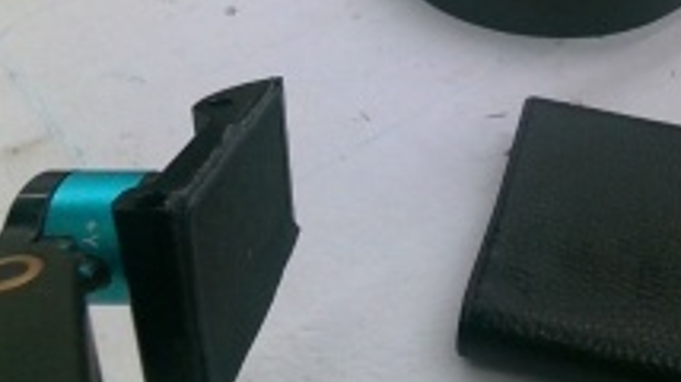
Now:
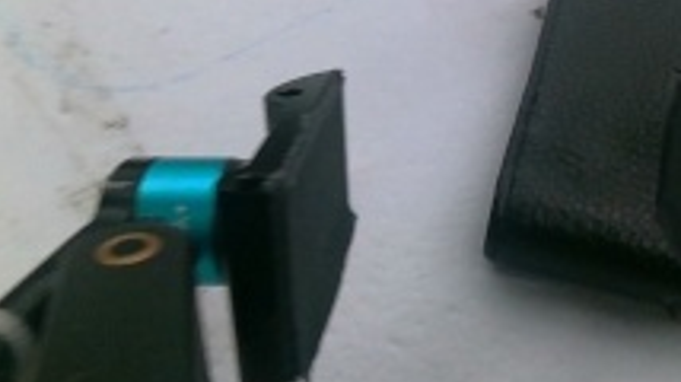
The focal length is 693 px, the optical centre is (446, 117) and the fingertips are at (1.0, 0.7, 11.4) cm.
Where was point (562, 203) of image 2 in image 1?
[513, 311]
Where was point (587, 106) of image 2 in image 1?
[536, 232]
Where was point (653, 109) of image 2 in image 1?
[590, 233]
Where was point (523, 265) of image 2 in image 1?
[490, 362]
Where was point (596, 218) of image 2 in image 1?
[539, 321]
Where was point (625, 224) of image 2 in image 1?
[562, 326]
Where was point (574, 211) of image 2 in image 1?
[522, 317]
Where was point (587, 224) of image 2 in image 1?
[531, 327]
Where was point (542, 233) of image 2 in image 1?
[500, 335]
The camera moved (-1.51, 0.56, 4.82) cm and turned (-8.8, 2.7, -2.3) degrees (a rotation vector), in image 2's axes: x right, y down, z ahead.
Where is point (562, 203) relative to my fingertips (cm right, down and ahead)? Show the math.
Match in image 1: (513, 311)
Lens distortion: small
Without the rotation = (513, 311) rotated by (8.8, -2.7, 2.3) degrees = (473, 201)
Parallax in x = 473 − 562 = -89 px
Pixels from centre = 473 − 446 = 27 px
Depth = (focal length × move right − pixels from centre × move ahead) / parallax = (693 × (-1.51) − 27 × 4.82) / (-89) = (-1046.43 − 130.14) / (-89) = -1176.57 / (-89) = 13.2 cm
Right of the camera = (x − centre x) × depth / focal length = (562 − 446) × 13.2 / 693 = 2.2 cm
Down from the camera = (y − centre y) × depth / focal length = (203 − 117) × 13.2 / 693 = 1.6 cm
From the fingertips = (right, down, depth) − fingertips = (2.2, 1.6, 13.2) − (1.0, 0.7, 11.4) = (1.2, 0.9, 1.8) cm
Is that point where the fingertips would close? no
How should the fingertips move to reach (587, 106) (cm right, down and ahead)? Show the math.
Match in image 1: (536, 232)
Lens distortion: small
Without the rotation = (536, 232) rotated by (8.8, -2.7, 2.3) degrees = (499, 127)
Parallax in x = 499 − 587 = -88 px
Pixels from centre = 499 − 446 = 53 px
Depth = (focal length × move right − pixels from centre × move ahead) / parallax = (693 × (-1.51) − 53 × 4.82) / (-88) = (-1046.43 − 255.46) / (-88) = -1301.89 / (-88) = 14.8 cm
Right of the camera = (x − centre x) × depth / focal length = (587 − 446) × 14.8 / 693 = 3.0 cm
Down from the camera = (y − centre y) × depth / focal length = (106 − 117) × 14.8 / 693 = -0.2 cm
From the fingertips = (right, down, depth) − fingertips = (3.0, -0.2, 14.8) − (1.0, 0.7, 11.4) = (2.0, -0.9, 3.4) cm
Is that point where the fingertips would close? no
